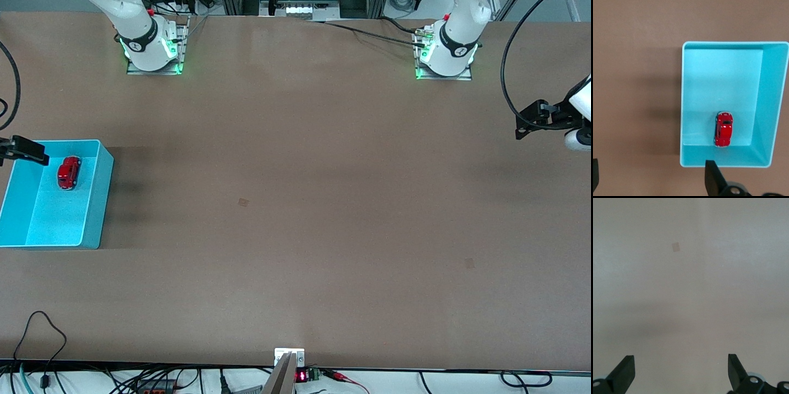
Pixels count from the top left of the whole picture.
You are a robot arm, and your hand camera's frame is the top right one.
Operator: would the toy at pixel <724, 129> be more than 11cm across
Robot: No
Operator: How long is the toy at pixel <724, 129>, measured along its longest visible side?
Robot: Roughly 10.8cm
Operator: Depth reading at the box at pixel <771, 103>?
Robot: Roughly 46.4cm
